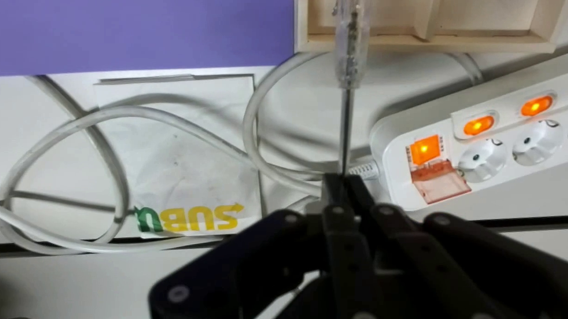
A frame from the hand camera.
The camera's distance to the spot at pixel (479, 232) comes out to 11.4 cm.
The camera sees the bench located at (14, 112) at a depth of 27.4 cm.
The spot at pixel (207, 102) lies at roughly 27.4 cm from the camera.
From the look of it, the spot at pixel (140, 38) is 25.0 cm from the camera.
